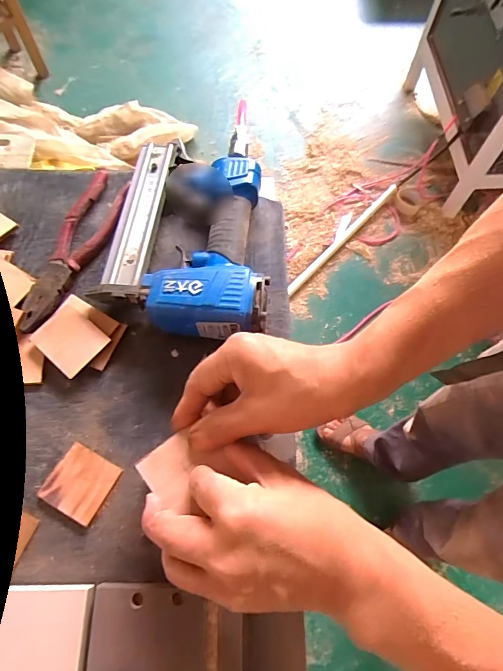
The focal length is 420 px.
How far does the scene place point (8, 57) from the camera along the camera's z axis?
1770mm

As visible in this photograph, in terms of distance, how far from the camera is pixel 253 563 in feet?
0.79

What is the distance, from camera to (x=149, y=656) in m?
0.30

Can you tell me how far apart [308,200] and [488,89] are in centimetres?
61.0

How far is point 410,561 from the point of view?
0.24 m

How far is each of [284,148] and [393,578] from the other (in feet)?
5.31

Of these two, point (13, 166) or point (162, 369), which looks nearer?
point (162, 369)

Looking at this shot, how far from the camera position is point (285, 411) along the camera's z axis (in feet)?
0.91

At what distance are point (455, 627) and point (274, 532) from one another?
0.330ft

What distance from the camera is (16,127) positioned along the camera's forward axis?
1275mm

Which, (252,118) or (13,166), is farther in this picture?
(252,118)

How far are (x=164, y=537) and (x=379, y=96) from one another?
6.345 ft

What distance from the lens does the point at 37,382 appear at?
1.275 ft

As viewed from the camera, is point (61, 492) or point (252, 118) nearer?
point (61, 492)

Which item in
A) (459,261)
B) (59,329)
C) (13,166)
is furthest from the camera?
(13,166)

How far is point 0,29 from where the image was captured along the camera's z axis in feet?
5.29

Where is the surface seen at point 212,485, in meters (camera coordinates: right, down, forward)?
(-0.025, 0.096, 0.266)

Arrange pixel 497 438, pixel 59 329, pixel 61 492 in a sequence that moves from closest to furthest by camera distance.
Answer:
pixel 61 492, pixel 59 329, pixel 497 438

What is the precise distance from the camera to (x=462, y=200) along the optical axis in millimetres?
1409

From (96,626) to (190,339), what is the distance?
237 mm

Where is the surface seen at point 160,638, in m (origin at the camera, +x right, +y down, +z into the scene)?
(-0.067, 0.222, 0.305)

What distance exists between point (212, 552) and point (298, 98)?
6.013ft

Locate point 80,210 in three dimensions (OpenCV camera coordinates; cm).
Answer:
(-18.5, -13.6, 45.3)
